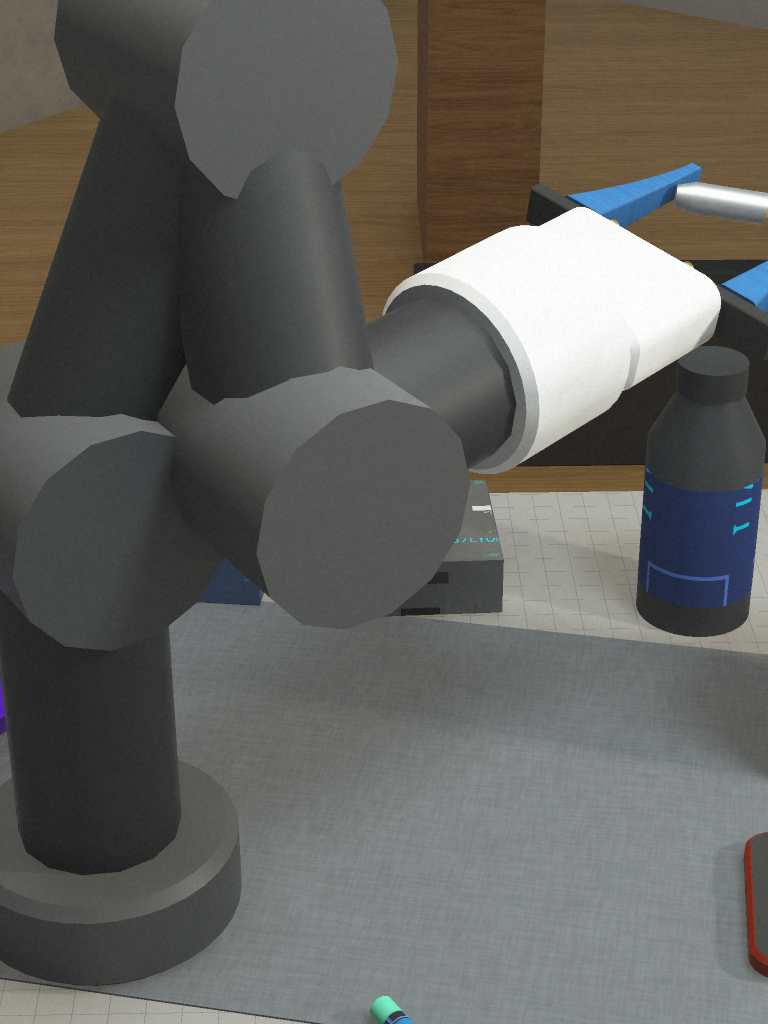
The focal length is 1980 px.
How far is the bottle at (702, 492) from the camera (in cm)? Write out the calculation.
True size: about 12.8 cm
Endpoints: (691, 636), (714, 346)
Apparent size = sqrt((714 - 691)^2 + (636 - 346)^2) = 291 px
Depth = focal length * true size / apparent size = 1980 * 12.8 / 291 = 87.1 cm
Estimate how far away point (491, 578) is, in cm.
87.7
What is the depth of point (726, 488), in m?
0.834
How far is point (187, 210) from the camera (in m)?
0.582
